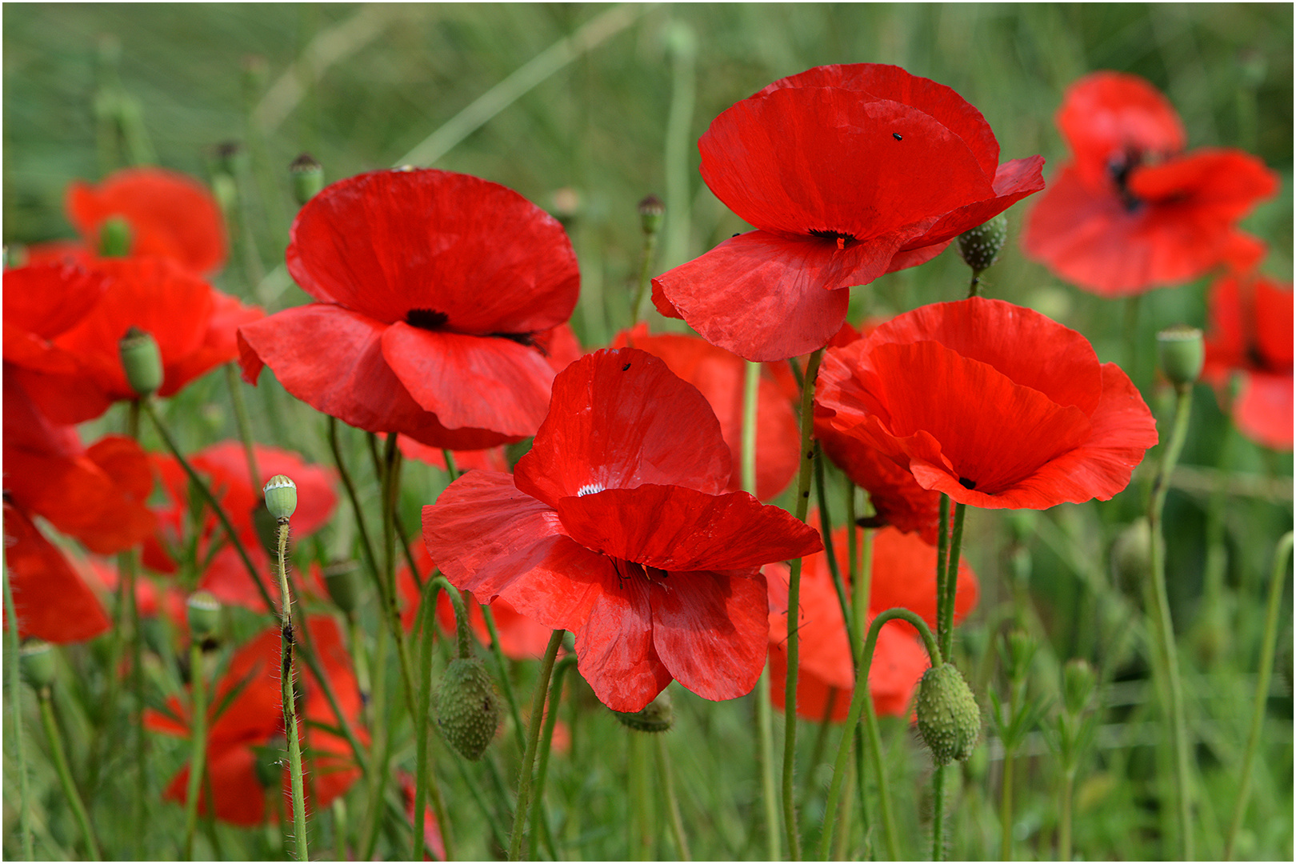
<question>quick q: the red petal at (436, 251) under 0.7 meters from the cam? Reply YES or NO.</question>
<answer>YES.</answer>
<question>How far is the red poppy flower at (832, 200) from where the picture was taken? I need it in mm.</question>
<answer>~331 millimeters.</answer>
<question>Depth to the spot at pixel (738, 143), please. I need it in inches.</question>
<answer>~13.0 inches.</answer>
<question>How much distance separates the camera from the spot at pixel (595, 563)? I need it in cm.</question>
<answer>~32.8 centimeters.</answer>
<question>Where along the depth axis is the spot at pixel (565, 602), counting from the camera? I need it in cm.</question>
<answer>~31.5 centimeters.</answer>
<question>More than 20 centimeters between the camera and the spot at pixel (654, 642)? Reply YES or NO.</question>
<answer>YES.</answer>
